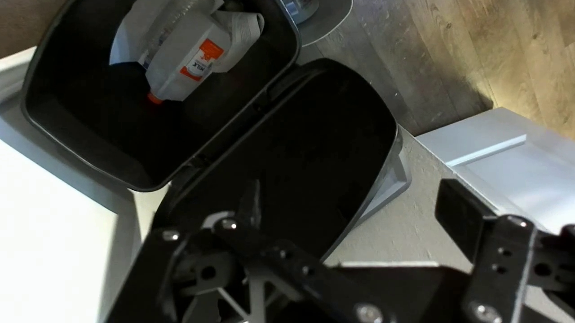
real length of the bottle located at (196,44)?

254 mm

